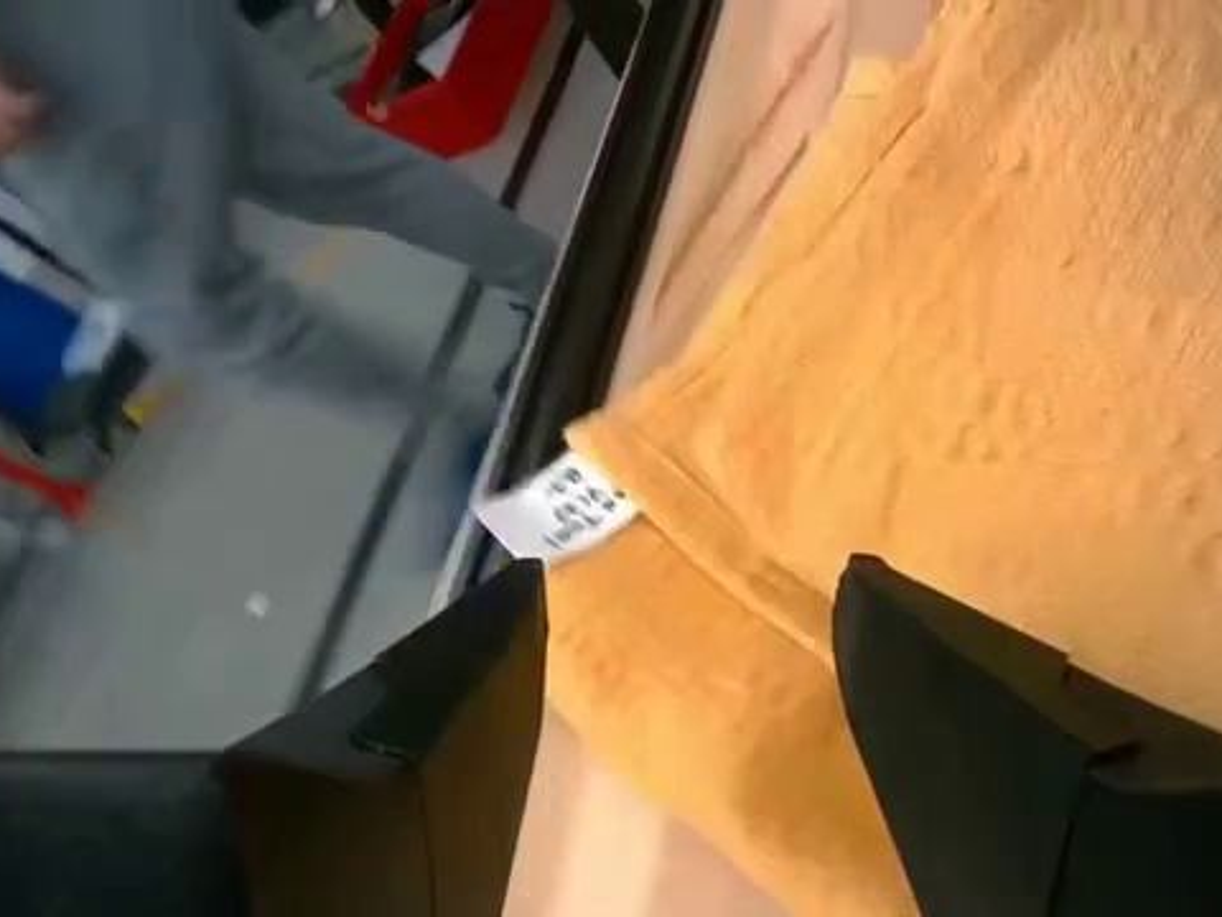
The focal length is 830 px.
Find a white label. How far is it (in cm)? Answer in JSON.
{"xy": [568, 508], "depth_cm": 22.3}
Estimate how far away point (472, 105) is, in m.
2.057
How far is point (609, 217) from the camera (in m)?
0.290
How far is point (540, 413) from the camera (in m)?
0.258
